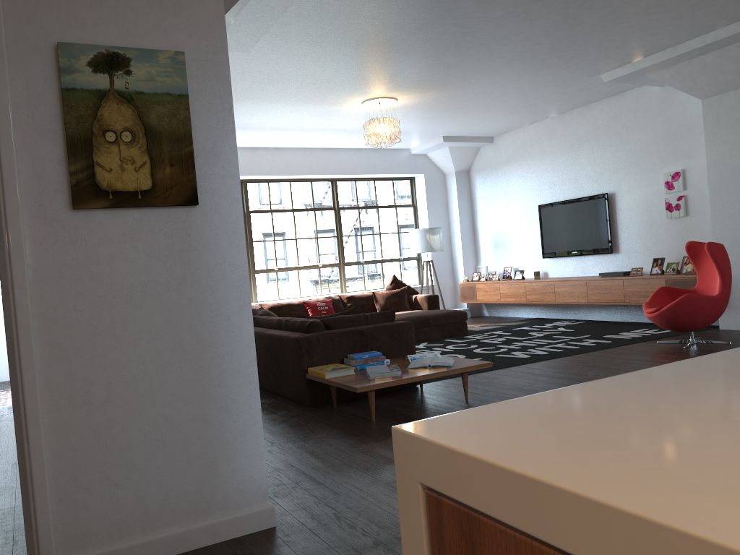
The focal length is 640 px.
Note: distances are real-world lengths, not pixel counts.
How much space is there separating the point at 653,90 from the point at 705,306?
3263mm

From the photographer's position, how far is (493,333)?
27.9ft

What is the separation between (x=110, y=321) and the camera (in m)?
2.38

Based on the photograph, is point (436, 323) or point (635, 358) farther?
point (436, 323)

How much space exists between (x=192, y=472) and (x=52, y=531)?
51 cm

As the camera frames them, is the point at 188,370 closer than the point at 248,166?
Yes

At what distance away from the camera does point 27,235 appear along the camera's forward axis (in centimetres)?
226

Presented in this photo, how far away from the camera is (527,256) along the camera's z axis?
10130 mm

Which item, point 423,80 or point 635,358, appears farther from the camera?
point 423,80

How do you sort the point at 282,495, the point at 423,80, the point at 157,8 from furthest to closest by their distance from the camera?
1. the point at 423,80
2. the point at 282,495
3. the point at 157,8

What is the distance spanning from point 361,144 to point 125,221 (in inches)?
318

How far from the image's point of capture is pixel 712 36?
617 centimetres

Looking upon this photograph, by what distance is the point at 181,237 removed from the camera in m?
2.52

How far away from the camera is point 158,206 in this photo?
246cm

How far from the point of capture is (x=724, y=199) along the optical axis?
693 cm

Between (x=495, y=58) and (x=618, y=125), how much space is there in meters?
2.87

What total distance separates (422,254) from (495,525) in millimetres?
10927

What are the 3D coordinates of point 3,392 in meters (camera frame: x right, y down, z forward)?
(-4.09, 1.28, 7.16)

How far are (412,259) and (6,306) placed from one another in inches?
365

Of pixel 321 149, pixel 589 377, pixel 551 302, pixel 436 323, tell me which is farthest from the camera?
pixel 321 149

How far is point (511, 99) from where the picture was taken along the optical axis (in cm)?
814

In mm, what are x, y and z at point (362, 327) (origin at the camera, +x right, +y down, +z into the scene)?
(-62, 401, 5195)

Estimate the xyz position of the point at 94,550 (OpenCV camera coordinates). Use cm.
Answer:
(-101, 99, 234)
